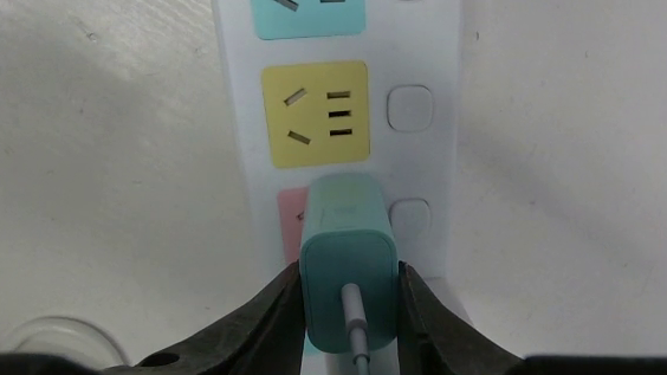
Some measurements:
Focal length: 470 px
<question>If a caption for this image read 'the white power strip is on the left, the yellow socket is on the right', would the caption contain an error?
A: yes
B: no</question>
<answer>A: yes</answer>
<question>Suppose the planner mirrors the frame horizontally. Which side, right or left, holds the white power strip?
A: right
B: left</question>
<answer>B: left</answer>
<question>If a scanner read this picture from top to bottom, which of the yellow socket or the teal plug would get scanned last?
A: the teal plug
B: the yellow socket</question>
<answer>A: the teal plug</answer>
